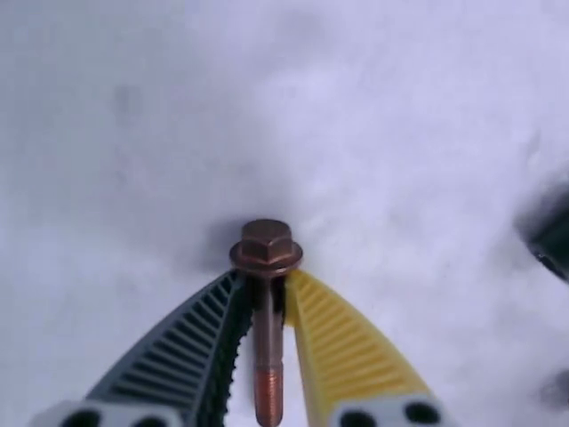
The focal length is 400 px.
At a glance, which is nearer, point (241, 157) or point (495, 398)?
point (241, 157)

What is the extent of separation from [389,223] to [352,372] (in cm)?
5.3

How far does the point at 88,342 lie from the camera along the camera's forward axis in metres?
0.13

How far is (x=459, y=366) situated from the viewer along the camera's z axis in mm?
145

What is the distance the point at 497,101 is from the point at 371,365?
0.08 metres

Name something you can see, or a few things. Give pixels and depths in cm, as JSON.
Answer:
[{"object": "copper bolt", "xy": [266, 329], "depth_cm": 11.9}]

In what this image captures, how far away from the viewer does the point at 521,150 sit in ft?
0.40

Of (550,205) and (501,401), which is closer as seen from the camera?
(550,205)

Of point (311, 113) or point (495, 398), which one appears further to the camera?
point (495, 398)

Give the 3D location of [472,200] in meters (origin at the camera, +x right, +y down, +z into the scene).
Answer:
(0.058, -0.004, 0.125)

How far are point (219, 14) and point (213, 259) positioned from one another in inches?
2.70

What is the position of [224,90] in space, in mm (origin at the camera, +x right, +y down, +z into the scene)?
(-16, -34, 109)

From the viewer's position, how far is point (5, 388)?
0.13 metres

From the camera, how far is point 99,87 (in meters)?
0.11

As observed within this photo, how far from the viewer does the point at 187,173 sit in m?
0.12

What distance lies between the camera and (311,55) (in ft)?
0.35

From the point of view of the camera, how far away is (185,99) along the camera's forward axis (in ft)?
0.36

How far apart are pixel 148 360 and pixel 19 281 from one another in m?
0.06
